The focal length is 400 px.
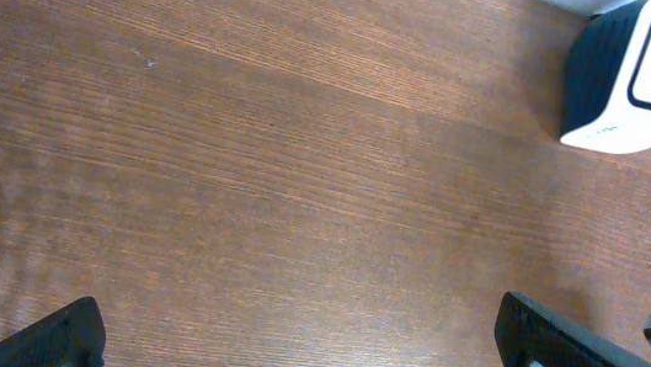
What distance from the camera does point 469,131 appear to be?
0.377m

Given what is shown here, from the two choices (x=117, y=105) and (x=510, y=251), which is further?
(x=510, y=251)

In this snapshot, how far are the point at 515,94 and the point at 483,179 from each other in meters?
0.093

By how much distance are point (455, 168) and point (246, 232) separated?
196 millimetres

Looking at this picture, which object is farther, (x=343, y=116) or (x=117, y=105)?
(x=343, y=116)

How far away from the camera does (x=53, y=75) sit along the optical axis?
28.0 cm

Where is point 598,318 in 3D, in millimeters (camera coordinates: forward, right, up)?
(400, 263, -130)

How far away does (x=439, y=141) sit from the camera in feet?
1.204

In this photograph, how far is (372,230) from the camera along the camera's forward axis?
341 millimetres

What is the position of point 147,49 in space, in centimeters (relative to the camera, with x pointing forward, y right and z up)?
(30.1, -13.9, 10.4)

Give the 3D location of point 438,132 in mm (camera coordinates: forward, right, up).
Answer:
(367, 102, 46)

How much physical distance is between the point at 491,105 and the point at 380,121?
0.381ft

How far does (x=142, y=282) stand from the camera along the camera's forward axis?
11.27 inches

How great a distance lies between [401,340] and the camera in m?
0.341

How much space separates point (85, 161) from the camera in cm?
28.2

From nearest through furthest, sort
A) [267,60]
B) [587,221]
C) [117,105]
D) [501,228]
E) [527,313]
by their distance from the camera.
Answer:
[527,313]
[117,105]
[267,60]
[501,228]
[587,221]

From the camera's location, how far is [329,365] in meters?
0.321

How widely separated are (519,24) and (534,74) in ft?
0.172

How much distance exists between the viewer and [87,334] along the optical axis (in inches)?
3.41

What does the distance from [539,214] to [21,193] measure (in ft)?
1.432

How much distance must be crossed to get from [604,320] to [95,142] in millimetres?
485

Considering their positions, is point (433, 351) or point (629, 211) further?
point (629, 211)

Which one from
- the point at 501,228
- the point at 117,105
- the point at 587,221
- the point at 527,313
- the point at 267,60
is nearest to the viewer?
the point at 527,313
